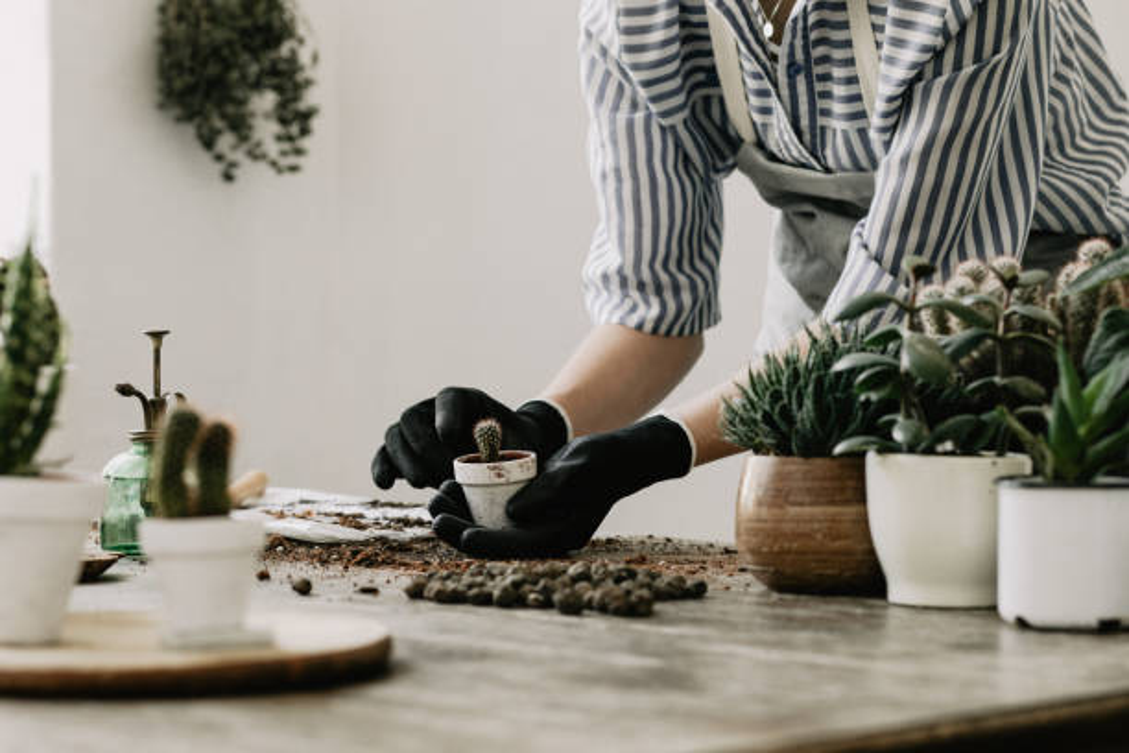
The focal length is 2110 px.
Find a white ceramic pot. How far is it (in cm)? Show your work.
Location: (938, 525)
Edges: (934, 456), (941, 606)
Apparent size = sqrt((941 - 934)^2 + (606 - 456)^2) = 150 px
Physical size: about 10.3 cm
Distance from the camera = focal length * physical size / apparent size = 2110 * 10.3 / 150 = 144.9 cm
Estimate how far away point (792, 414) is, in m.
1.527
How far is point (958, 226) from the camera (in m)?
1.999
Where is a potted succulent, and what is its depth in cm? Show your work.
Location: (943, 427)
Edges: (925, 604), (965, 264)
Apparent size = sqrt((965 - 925)^2 + (604 - 264)^2) = 342 px
Physical size: about 23.6 cm
Distance from the camera = focal length * physical size / apparent size = 2110 * 23.6 / 342 = 145.6 cm
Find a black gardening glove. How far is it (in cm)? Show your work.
Location: (569, 491)
Edges: (449, 543), (689, 438)
Apparent size = sqrt((689 - 449)^2 + (543 - 438)^2) = 262 px
Physical size: about 22.4 cm
Distance from the camera = focal length * physical size / apparent size = 2110 * 22.4 / 262 = 180.4 cm
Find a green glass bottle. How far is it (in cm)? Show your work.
Location: (135, 466)
Edges: (117, 550), (163, 331)
Apparent size = sqrt((163 - 117)^2 + (550 - 331)^2) = 224 px
Physical size: about 19.5 cm
Distance from the camera = focal length * physical size / apparent size = 2110 * 19.5 / 224 = 183.7 cm
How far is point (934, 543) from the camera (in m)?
1.448
